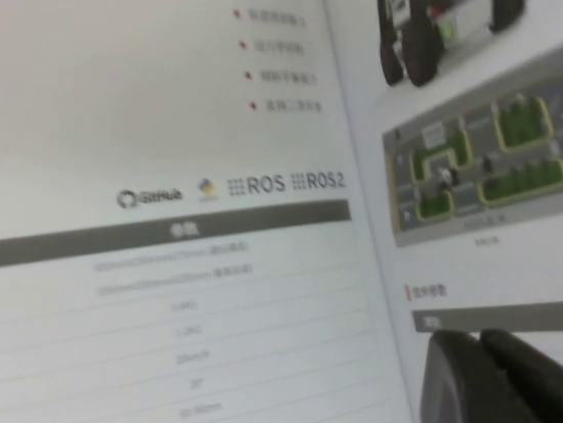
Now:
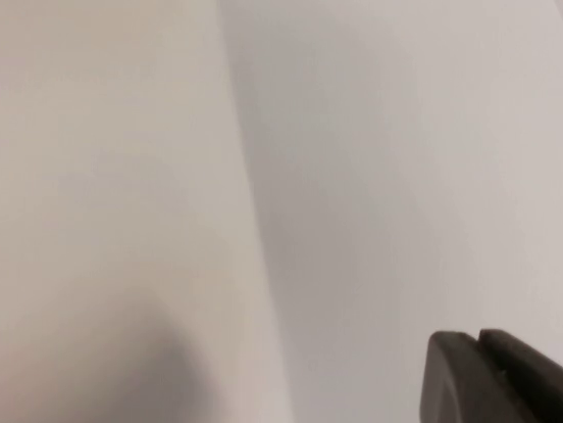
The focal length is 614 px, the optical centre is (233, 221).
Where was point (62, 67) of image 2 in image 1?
[146, 83]
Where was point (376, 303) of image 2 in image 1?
hidden
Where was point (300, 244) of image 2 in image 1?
[414, 291]
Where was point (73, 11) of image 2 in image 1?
out of view
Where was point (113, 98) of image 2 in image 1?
[210, 123]
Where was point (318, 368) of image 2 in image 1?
out of view
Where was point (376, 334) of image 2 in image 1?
hidden
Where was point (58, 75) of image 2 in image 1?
[143, 95]
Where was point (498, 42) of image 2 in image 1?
out of view
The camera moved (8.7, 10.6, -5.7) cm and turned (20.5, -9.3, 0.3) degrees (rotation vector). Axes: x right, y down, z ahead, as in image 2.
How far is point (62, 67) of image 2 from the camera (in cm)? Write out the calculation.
Match in image 1: (146, 83)
Lens distortion: small
With the camera's turn undone = (146, 83) rotated by (-20.5, 9.3, -0.3) degrees = (248, 306)
Parallax in y = 306 - 67 = 239 px
Pixels from centre = 306 - 221 = 85 px
Depth = (focal length * move down - pixels from centre * move ahead) / parallax = (614 * 10.6 - 85 * (-5.7)) / 239 = (6508.4 - (-484.5)) / 239 = 6992.9 / 239 = 29.3 cm
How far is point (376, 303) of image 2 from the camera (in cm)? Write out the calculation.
Match in image 1: hidden, so can't triangulate
Estimated depth ~ 26.4 cm
